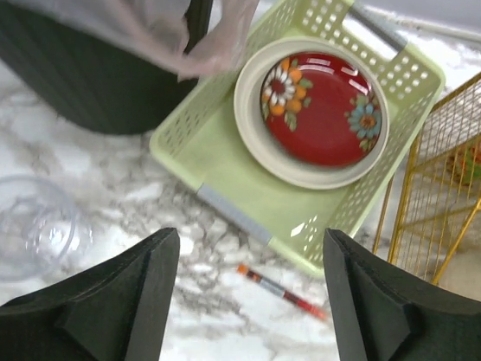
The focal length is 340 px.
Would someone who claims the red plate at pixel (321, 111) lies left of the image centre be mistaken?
yes
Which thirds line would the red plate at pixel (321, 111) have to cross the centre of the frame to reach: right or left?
left
